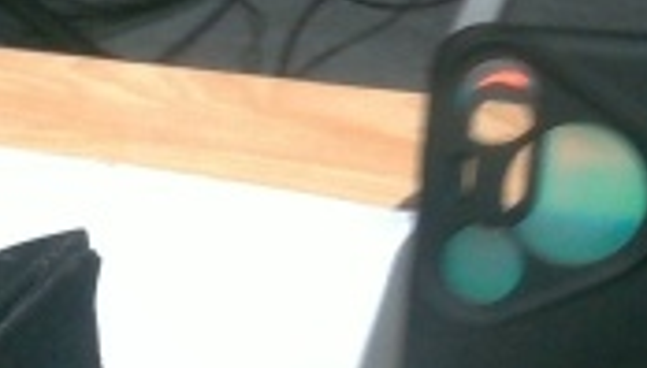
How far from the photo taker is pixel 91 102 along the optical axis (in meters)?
0.436

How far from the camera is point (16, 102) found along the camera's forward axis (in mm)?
444

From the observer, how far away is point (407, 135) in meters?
0.382

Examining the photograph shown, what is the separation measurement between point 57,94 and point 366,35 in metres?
1.122

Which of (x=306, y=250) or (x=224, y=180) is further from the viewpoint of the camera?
(x=224, y=180)

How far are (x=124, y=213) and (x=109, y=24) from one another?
4.463 ft

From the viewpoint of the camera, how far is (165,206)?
343 mm

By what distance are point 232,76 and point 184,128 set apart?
1.75 inches

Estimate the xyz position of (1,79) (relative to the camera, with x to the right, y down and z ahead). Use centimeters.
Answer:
(-17.8, -5.7, 46.1)

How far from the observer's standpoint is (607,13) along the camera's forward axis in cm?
146.8

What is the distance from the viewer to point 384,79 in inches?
56.09

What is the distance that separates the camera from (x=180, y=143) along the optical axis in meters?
0.403

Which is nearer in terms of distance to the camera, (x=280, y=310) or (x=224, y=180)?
(x=280, y=310)

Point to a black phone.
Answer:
(589,358)

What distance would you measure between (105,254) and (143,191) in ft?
0.118

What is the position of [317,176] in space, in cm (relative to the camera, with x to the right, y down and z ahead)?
(-0.2, -0.3, 37.2)

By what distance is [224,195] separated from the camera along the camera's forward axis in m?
0.344
